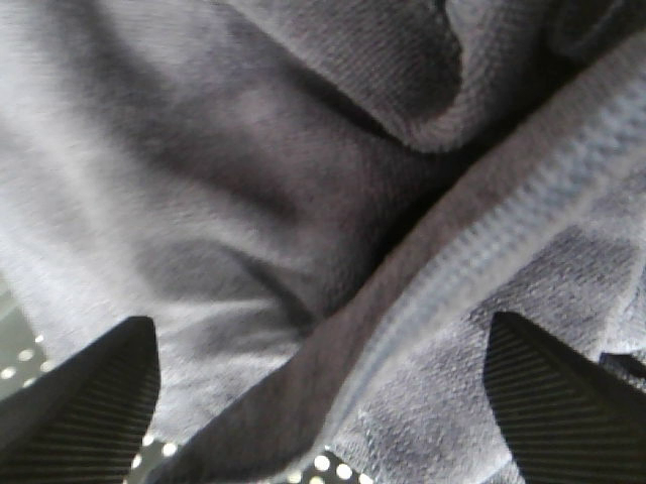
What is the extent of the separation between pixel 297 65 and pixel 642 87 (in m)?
0.074

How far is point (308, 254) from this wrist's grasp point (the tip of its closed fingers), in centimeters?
2.3

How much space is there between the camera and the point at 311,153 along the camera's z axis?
4.66 inches

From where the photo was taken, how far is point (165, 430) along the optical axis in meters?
0.172

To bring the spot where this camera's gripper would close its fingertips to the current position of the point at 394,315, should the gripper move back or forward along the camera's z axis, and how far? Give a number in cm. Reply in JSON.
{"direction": "back", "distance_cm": 4.0}

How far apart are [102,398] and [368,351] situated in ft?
0.164

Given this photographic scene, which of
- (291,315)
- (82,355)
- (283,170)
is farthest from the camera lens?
(291,315)

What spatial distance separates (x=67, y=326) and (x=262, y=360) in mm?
69

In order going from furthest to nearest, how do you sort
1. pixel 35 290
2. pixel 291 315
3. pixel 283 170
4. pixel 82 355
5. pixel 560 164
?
pixel 35 290 → pixel 291 315 → pixel 283 170 → pixel 82 355 → pixel 560 164

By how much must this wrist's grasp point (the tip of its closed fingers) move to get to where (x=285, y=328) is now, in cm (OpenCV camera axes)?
(-1.1, 0.0, 2.6)

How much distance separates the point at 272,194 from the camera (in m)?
0.123

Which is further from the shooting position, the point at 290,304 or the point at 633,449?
the point at 290,304

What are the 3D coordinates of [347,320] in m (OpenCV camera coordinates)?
(0.005, 0.019, 0.094)

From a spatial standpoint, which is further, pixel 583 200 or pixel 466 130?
pixel 466 130

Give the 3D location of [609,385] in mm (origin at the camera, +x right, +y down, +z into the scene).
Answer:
(49, 28, 85)

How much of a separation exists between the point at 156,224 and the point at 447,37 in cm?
8.0

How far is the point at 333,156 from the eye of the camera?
11.7 cm

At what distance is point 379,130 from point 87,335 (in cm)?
11.9

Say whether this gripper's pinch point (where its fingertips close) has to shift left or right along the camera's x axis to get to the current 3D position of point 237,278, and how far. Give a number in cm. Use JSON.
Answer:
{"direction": "left", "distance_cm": 2.2}

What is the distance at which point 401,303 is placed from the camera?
0.080 m

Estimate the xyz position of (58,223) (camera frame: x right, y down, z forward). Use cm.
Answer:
(-7.3, 0.1, 14.0)

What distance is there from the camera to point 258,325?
0.148m

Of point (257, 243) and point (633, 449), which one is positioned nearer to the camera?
point (633, 449)

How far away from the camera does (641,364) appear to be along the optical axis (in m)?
0.151

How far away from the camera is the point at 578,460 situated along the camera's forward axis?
8.4 centimetres

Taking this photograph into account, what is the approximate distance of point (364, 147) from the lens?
115mm

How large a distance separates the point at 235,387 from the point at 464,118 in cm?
11.9
